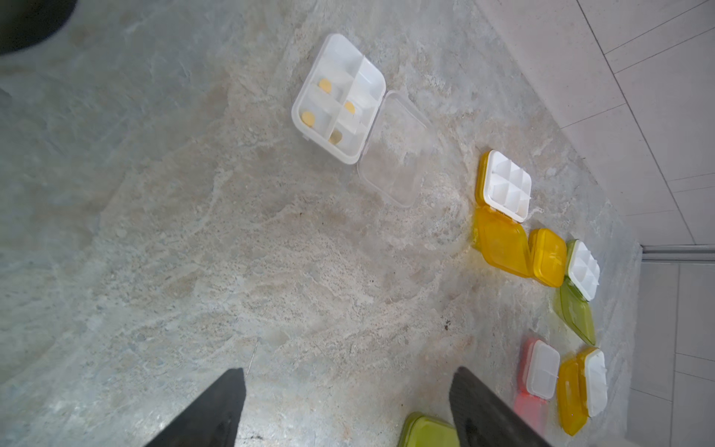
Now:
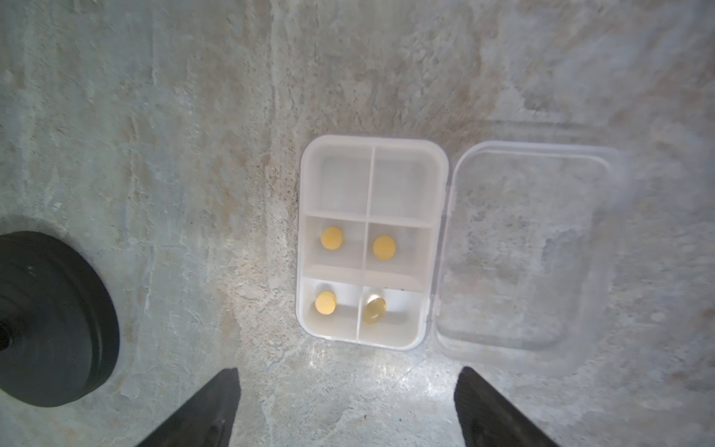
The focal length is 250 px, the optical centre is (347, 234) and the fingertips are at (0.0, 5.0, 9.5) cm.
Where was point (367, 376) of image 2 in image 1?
[312, 185]
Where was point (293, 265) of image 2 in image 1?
[291, 89]
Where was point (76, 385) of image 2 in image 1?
out of view
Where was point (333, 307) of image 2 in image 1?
[311, 124]
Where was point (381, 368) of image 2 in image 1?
[321, 183]
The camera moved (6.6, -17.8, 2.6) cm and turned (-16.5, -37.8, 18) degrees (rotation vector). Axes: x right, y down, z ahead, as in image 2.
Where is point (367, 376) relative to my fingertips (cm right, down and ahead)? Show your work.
Match in image 1: (312, 185)
Lens distortion: small
Without the rotation = (312, 185) rotated by (16.5, 37.8, -18) degrees = (462, 77)
Disparity in y = 77 − 376 = -299 px
Pixels from centre = 77 − 234 = -157 px
Depth = (focal length × move down − pixels from centre × move ahead) / disparity = (250 × (-17.8) − (-157) × 2.6) / (-299) = (-4450 − (-408.2)) / (-299) = -4041.8 / (-299) = 13.5 cm
Right of the camera ≈ 1.1 cm
Down from the camera ≈ 7.2 cm
From the fingertips = (right, down, depth) − fingertips = (1.1, 7.2, 13.5) − (0.0, 5.0, 9.5) = (1.1, 2.2, 4.0) cm
Between the fingers? no
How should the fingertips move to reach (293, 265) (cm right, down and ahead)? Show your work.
Match in image 1: (291, 89)
Lens distortion: small
Without the rotation = (291, 89) rotated by (16.5, 37.8, -18) degrees = (399, -29)
Disparity in y = -29 − 265 = -294 px
Pixels from centre = -29 − 234 = -263 px
Depth = (focal length × move down − pixels from centre × move ahead) / disparity = (250 × (-17.8) − (-263) × 2.6) / (-294) = (-4450 − (-683.8)) / (-294) = -3766.2 / (-294) = 12.8 cm
Right of the camera = (x − centre x) × depth / focal length = (293 − 347) × 12.8 / 250 = -2.8 cm
Down from the camera = (y − centre y) × depth / focal length = (265 − 234) × 12.8 / 250 = 1.6 cm
From the fingertips = (right, down, depth) − fingertips = (-2.8, 1.6, 12.8) − (0.0, 5.0, 9.5) = (-2.8, -3.4, 3.3) cm
Between the fingers? no
